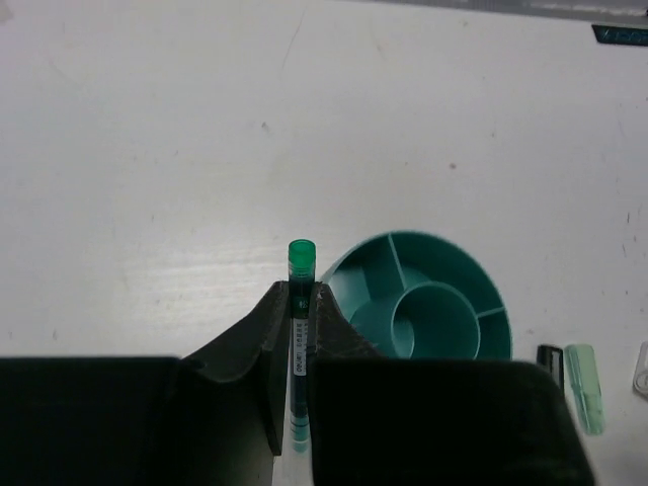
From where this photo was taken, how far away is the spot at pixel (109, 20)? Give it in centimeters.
About 39.0 centimeters.

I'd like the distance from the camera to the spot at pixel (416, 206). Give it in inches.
It's about 16.2 inches away.

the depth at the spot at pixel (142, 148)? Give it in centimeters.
About 36.3 centimeters from the camera.

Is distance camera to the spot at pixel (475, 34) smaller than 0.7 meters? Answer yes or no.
yes

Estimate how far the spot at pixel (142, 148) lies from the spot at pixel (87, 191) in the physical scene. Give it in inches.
Somewhere around 2.4 inches.

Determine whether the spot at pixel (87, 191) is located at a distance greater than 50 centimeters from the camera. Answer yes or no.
no

